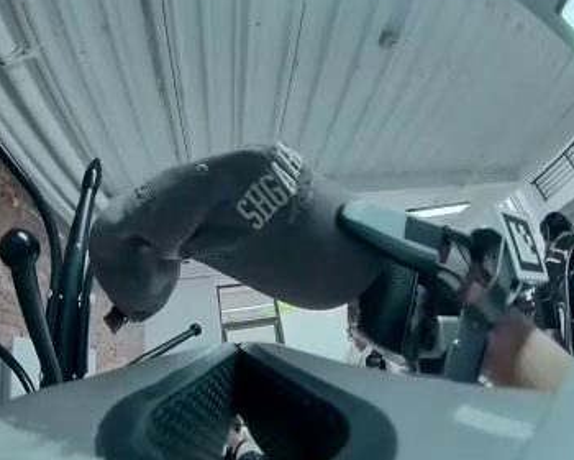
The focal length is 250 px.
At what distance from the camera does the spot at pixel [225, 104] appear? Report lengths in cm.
That's 145.0 cm.
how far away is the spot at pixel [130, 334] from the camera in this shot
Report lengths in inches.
Roughly 95.7 in.
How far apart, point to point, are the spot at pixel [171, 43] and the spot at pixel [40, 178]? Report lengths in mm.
About 1103 mm, straight-line.
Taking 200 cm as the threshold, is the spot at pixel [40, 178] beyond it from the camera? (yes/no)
No.
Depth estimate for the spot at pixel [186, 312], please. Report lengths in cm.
328.0 cm or so.
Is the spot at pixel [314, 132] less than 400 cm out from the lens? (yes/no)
Yes.
